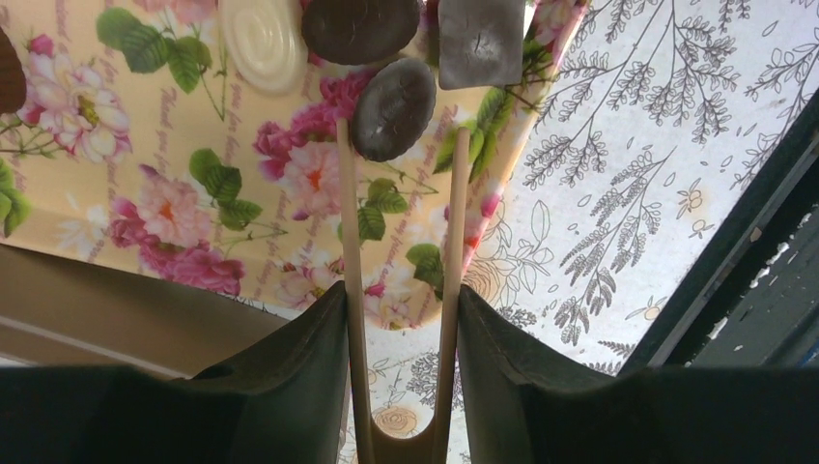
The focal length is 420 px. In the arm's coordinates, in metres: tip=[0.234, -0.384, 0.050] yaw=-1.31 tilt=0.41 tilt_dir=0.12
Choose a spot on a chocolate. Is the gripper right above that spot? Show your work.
Chocolate: at (396, 101)
Spot straight below the gripper: (401, 238)
Offset right in the image ≈ -0.002 m
Offset up in the image ≈ 0.063 m
Image right, in the arm's axes = (cos(yaw), sin(yaw)) = (cos(-1.31), sin(-1.31)) = (0.258, -0.966)
Image up, in the arm's axes = (-sin(yaw), cos(yaw)) = (0.966, 0.258)
Move = offset right × image right + offset up × image up = -0.002 × (0.258, -0.966) + 0.063 × (0.966, 0.258) = (0.060, 0.018) m
Target = tip + move = (0.234, -0.384) + (0.060, 0.018) = (0.294, -0.366) m
Distance to move = √(0.060² + 0.018²) = 0.063 m
Lined up (within 0.02 m)? 0.063 ≥ 0.02, so no
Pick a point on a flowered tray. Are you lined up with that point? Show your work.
Flowered tray: at (169, 168)
Spot straight below the gripper: (401, 238)
Offset right in the image ≈ -0.091 m
Offset up in the image ≈ 0.034 m
Image right, in the arm's axes = (cos(yaw), sin(yaw)) = (cos(-1.31), sin(-1.31)) = (0.258, -0.966)
Image up, in the arm's axes = (-sin(yaw), cos(yaw)) = (0.966, 0.258)
Move = offset right × image right + offset up × image up = -0.091 × (0.258, -0.966) + 0.034 × (0.966, 0.258) = (0.009, 0.097) m
Target = tip + move = (0.234, -0.384) + (0.009, 0.097) = (0.243, -0.287) m
Distance to move = √(0.009² + 0.097²) = 0.097 m
Lined up (within 0.02 m)? 0.097 ≥ 0.02, so no
